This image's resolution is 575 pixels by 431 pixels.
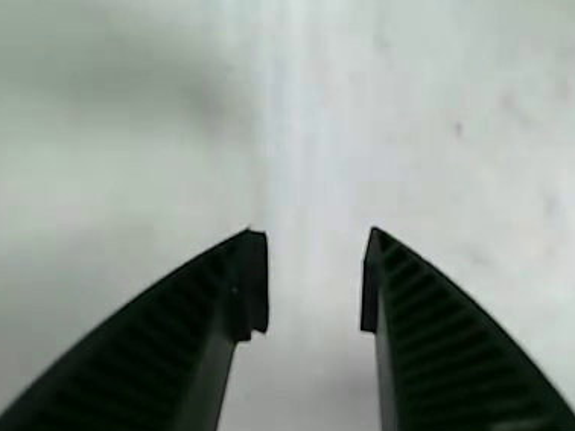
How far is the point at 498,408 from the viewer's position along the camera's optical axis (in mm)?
89

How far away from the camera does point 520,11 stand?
0.475 ft

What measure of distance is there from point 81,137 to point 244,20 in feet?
0.157

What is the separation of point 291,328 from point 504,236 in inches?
2.36

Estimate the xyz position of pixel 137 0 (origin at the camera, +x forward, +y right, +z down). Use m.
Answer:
(0.146, -0.032, -0.046)

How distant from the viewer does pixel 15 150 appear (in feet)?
0.535

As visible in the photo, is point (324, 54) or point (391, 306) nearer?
point (391, 306)

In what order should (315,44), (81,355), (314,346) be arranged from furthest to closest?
1. (314,346)
2. (315,44)
3. (81,355)

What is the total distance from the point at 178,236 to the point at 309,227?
0.107ft

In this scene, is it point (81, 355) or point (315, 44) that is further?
point (315, 44)

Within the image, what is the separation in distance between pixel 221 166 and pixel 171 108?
0.72 inches

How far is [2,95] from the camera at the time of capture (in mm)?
157

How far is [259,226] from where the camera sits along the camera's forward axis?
0.171 meters

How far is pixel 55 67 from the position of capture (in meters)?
0.153

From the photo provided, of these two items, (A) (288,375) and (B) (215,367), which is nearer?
(B) (215,367)

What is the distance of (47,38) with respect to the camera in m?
0.150

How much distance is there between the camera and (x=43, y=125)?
0.525 feet

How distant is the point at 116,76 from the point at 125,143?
0.054ft

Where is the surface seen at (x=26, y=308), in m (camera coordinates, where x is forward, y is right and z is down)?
(0.185, -0.068, 0.024)

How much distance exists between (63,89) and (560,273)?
12.9 cm

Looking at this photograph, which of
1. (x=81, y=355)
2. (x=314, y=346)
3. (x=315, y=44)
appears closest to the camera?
(x=81, y=355)

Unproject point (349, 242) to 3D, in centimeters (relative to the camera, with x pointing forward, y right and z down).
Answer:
(17.3, 1.5, 0.7)

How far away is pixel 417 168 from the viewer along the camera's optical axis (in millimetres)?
163
